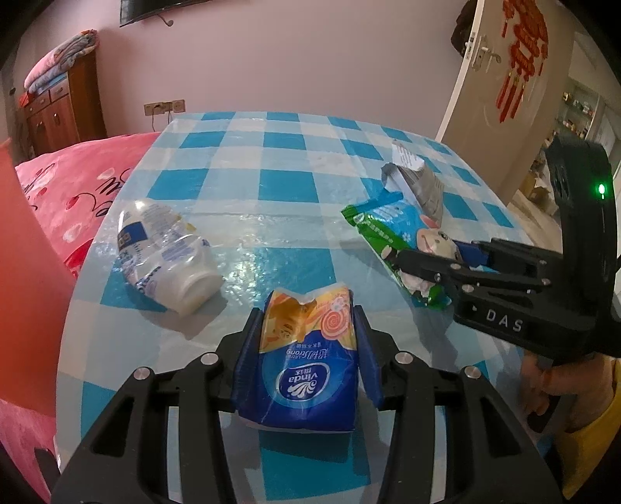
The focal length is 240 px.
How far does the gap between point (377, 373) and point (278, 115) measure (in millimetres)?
411

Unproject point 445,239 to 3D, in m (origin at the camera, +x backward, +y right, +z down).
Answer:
(-0.155, 0.102, -0.011)

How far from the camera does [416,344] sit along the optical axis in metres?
0.139

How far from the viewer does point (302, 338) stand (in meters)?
0.104

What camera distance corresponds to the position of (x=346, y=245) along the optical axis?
0.607 ft

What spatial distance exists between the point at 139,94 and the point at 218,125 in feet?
4.962

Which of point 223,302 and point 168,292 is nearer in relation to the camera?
point 168,292

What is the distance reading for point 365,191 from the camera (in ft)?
0.789

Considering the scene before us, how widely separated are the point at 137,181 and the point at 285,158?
0.171 meters

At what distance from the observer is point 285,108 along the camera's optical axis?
1.221 meters

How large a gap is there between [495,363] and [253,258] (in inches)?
8.34

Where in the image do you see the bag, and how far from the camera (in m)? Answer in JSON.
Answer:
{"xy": [419, 182], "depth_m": 0.208}

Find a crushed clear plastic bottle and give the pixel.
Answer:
(163, 248)

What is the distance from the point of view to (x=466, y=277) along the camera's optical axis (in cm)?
10.7

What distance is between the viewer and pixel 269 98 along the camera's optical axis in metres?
1.169

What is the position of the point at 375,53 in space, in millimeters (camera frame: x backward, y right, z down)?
(-910, 372, -1083)

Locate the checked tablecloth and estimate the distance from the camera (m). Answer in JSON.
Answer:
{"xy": [241, 163], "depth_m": 0.241}

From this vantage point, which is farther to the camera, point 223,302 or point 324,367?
point 223,302

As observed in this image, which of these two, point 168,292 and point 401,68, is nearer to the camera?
point 168,292

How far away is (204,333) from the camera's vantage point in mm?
124
